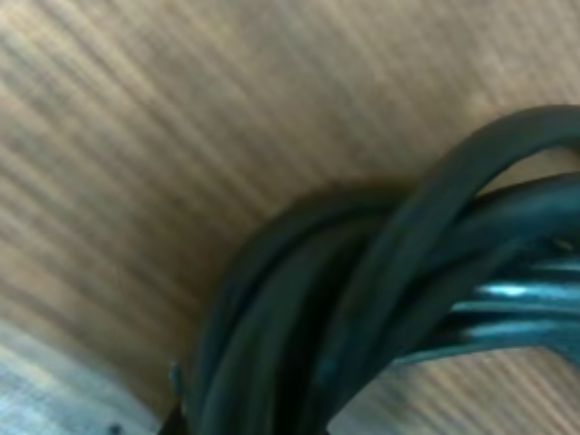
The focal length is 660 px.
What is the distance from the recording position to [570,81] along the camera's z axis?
10.1 cm

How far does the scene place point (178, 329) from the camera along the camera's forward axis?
0.305ft

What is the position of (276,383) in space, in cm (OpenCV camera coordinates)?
(-0.2, 1.9, 7.7)

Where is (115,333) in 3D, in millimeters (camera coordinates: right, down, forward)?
(-24, 16, 89)

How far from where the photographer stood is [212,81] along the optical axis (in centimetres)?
8.0

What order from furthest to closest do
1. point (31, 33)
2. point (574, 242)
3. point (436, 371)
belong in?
point (436, 371) > point (574, 242) > point (31, 33)

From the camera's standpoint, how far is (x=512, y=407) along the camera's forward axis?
13.0cm

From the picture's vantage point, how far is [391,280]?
7.9cm

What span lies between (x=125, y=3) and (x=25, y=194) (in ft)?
0.084

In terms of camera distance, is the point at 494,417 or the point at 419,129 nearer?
the point at 419,129

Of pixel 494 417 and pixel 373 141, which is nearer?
pixel 373 141

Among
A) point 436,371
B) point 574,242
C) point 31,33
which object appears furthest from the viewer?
point 436,371

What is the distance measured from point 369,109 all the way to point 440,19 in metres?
0.015

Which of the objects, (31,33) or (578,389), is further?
(578,389)

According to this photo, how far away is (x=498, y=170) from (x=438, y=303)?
0.78 inches

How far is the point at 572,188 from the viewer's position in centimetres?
8.7

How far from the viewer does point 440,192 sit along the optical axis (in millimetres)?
83

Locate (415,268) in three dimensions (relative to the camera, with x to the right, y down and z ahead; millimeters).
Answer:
(15, 6, 81)

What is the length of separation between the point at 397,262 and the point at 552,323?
0.087 feet

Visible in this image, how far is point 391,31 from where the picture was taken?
86 mm

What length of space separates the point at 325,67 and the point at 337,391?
4.1cm

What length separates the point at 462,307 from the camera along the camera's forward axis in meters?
0.088

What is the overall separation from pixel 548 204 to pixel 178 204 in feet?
0.157
